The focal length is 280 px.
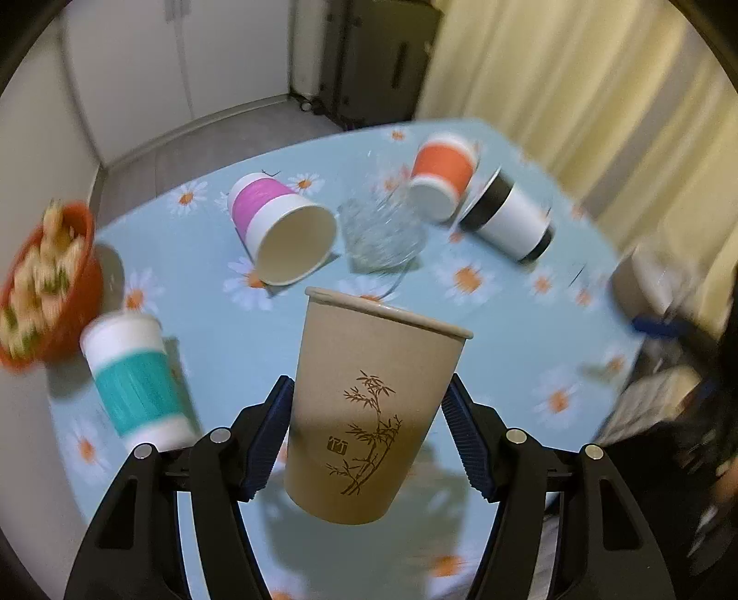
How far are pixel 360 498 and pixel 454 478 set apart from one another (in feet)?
0.443

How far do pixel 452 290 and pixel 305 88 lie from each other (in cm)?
137.2

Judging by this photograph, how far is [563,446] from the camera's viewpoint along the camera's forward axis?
0.679 ft

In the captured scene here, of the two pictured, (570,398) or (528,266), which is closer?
(570,398)

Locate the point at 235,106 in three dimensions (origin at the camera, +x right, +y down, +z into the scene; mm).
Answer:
(-674, -1005, 1036)

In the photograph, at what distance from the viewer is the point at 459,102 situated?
2.886 ft

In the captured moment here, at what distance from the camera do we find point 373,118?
3.301ft

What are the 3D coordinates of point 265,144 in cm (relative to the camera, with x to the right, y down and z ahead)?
(-44.1, -69.1, 99.6)

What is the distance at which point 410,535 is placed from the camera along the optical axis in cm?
16.4

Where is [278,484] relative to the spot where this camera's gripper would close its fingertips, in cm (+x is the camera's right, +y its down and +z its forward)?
(-6.6, 9.2, 4.0)

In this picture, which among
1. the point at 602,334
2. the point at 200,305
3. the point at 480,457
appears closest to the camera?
the point at 480,457

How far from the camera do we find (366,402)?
0.086 metres

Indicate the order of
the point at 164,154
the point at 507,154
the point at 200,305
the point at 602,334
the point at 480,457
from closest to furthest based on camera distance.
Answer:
the point at 480,457 → the point at 200,305 → the point at 602,334 → the point at 507,154 → the point at 164,154

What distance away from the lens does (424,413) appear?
0.301 feet

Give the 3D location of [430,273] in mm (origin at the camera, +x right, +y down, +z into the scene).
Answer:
(58, -34, 269)

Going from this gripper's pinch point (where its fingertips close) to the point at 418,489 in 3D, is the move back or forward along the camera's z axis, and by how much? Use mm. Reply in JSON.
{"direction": "forward", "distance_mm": 51}

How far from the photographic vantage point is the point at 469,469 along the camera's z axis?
0.080m

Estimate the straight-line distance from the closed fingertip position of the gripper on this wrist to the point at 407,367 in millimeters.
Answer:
50

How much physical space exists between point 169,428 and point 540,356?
0.319 meters

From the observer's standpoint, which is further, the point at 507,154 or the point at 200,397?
the point at 507,154

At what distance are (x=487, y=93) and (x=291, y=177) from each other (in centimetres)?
96.1

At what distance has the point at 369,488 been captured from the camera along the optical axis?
9.1 cm

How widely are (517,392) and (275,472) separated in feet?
0.701

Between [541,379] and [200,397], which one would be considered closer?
[200,397]

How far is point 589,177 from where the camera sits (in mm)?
657

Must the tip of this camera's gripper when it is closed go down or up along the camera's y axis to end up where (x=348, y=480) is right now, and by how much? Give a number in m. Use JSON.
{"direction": "down", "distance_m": 0.027}

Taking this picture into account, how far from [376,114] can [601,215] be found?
3.124 ft
